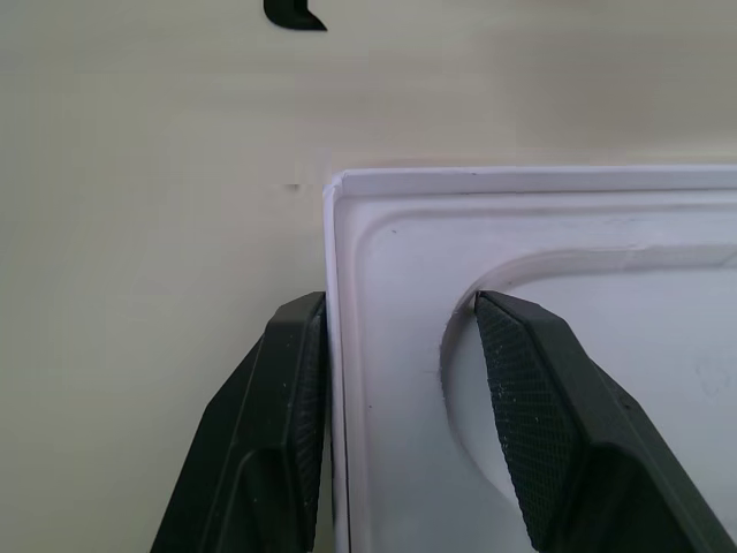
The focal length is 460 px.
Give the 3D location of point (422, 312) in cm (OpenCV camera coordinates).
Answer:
(1.3, 0.8, 10.0)

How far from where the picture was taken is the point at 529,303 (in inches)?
3.33

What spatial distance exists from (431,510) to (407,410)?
0.018 metres

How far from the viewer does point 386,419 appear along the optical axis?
8.8cm

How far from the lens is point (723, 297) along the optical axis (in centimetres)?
11.2

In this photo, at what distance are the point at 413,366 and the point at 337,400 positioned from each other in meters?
0.018

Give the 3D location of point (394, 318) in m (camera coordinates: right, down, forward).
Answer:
(0.007, 0.009, 0.098)

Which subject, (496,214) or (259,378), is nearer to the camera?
(259,378)

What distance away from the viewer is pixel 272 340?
71 millimetres

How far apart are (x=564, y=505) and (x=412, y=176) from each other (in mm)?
71

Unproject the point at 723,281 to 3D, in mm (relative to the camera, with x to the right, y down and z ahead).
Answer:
(91, 1, 113)

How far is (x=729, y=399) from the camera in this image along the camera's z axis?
0.102 m

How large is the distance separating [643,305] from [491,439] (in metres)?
0.052

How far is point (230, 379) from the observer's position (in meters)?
0.067

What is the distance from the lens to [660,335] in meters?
0.106

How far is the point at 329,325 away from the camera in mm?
85

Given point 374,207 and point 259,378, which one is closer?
point 259,378

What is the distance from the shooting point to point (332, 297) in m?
0.089

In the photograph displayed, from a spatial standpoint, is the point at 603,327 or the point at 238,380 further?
the point at 603,327
